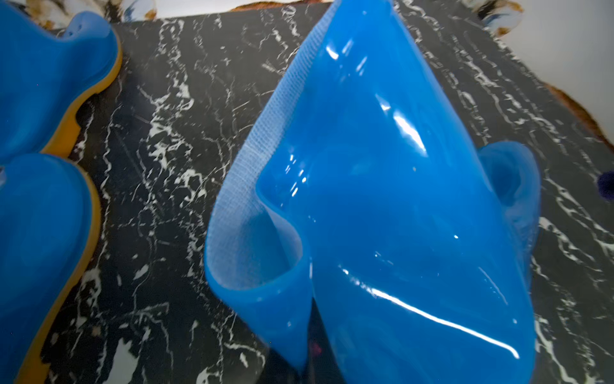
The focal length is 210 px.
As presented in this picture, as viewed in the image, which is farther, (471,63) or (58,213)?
(471,63)

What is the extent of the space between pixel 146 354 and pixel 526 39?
28.05 inches

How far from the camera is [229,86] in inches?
12.71

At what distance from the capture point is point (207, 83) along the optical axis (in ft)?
1.06

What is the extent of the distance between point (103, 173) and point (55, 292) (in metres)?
0.12

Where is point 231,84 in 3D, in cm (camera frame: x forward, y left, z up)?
(32.5, 10.4, 14.6)

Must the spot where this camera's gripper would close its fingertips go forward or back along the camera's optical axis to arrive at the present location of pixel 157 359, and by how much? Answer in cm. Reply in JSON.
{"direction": "forward", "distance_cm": 9.0}

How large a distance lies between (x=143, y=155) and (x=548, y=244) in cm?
49.2

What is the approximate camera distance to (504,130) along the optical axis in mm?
318

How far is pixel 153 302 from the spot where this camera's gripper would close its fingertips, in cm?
18.2

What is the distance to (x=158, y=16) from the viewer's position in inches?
15.50

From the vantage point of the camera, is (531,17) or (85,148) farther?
(531,17)

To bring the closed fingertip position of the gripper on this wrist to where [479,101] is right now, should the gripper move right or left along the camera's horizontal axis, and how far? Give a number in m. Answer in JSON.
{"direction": "right", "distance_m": 0.286}

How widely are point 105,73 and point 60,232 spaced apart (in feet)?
0.72

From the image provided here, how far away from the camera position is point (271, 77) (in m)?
0.34

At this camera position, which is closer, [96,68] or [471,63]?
[96,68]

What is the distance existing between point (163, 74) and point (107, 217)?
0.21 meters

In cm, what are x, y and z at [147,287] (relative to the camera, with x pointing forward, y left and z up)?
(20.8, 14.7, -9.1)

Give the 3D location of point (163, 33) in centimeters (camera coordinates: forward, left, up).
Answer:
(36.5, 23.2, 24.5)

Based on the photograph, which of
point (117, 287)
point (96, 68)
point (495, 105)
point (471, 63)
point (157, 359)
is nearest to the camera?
point (157, 359)

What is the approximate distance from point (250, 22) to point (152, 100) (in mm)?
225

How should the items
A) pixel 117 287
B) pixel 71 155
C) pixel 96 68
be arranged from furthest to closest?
pixel 96 68
pixel 71 155
pixel 117 287

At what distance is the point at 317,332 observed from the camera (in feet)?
0.24

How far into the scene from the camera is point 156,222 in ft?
0.77

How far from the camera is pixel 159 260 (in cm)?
21.8

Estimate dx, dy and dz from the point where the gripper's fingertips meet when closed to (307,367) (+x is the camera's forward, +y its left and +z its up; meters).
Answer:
(-0.033, -0.002, 0.001)

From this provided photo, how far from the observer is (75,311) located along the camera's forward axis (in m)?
0.20
